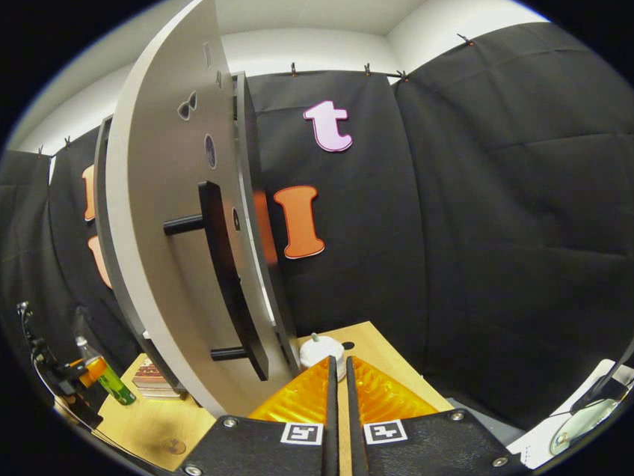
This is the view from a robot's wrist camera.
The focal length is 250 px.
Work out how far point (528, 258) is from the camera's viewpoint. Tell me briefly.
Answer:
It's roughly 25 cm from the lens.
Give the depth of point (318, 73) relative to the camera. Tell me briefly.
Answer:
Approximately 42 cm.
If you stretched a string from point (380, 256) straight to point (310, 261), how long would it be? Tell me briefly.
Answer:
It's about 14 cm.
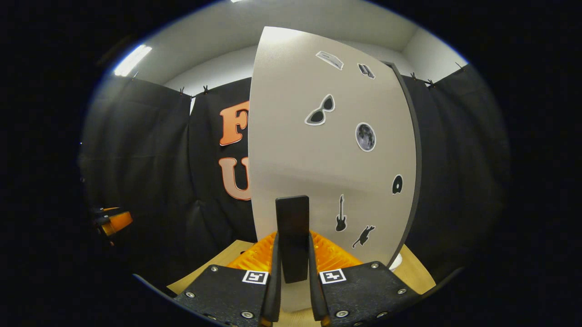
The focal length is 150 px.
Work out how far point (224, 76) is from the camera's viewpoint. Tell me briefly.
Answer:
It's roughly 98 cm from the lens.
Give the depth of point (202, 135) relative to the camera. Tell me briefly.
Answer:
Approximately 95 cm.
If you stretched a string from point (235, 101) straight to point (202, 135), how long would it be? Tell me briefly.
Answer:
It's about 39 cm.
